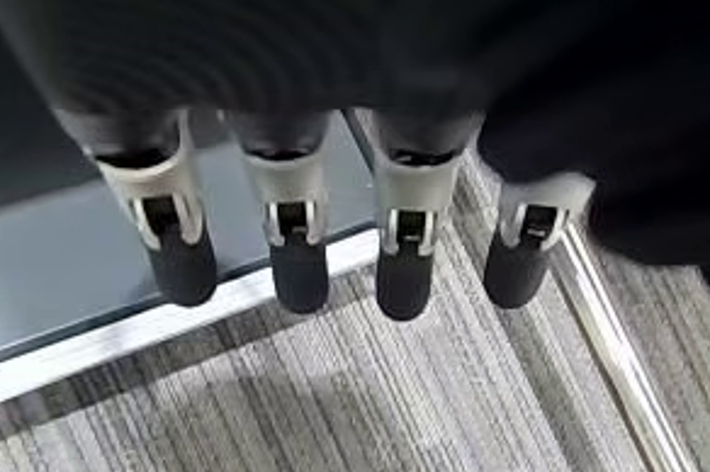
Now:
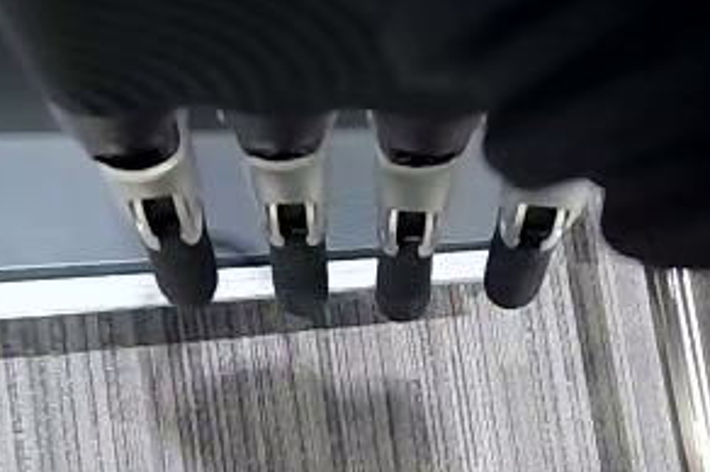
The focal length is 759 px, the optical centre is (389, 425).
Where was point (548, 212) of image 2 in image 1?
on the gripper
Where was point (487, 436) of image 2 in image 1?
[420, 403]
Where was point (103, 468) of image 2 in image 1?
out of view
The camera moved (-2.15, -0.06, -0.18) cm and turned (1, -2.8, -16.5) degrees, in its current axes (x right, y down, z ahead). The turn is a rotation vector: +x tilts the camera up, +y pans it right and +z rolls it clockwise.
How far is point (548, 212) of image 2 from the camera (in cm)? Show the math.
Match in image 1: it moves with the camera, so can't triangulate
Estimated depth ~ 16.5 cm
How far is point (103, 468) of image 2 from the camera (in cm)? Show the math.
Match in image 1: out of view, so can't triangulate
Estimated depth ~ 58.7 cm
